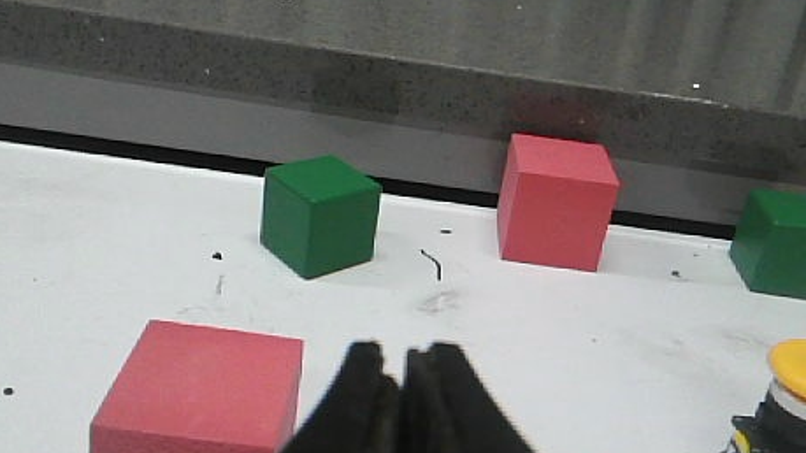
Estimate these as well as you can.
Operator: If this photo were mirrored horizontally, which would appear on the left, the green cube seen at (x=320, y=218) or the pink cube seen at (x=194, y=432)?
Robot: The green cube
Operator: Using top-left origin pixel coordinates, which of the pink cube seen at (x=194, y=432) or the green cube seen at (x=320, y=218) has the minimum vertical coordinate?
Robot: The green cube
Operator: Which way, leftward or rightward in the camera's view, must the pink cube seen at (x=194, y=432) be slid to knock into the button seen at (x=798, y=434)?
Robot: Rightward
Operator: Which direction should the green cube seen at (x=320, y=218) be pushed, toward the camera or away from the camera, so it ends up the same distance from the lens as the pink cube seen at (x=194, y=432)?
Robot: Toward the camera
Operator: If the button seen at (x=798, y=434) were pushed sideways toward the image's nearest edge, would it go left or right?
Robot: Right
